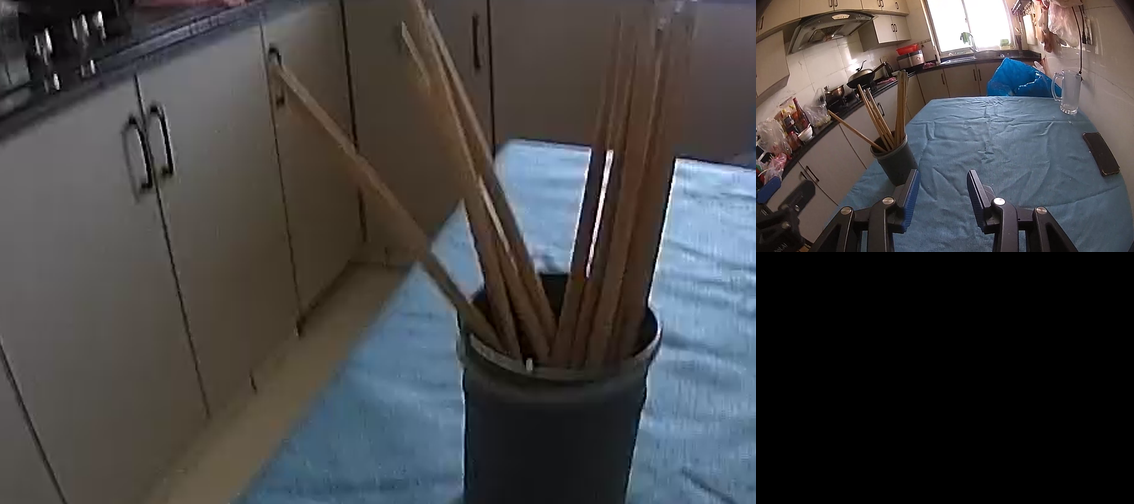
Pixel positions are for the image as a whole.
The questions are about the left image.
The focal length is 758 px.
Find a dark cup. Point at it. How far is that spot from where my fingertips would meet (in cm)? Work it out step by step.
Where the fingertips would meet: pixel (361, 494), depth ~ 13.1 cm
Dark cup: pixel (556, 431), depth ~ 26.9 cm
Ahead = object depth - fingertip depth = 26.9 - 13.1 = 13.8 cm
Right of the fingertips ~ 7.2 cm
Down from the fingertips ~ 1.5 cm
Distance = sqrt(ahead**2 + right**2 + down**2) = sqrt(13.8**2 + 7.2**2 + 1.5**2) = 15.6 cm
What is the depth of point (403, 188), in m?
1.892
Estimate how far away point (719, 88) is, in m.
1.437
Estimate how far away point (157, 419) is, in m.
1.292
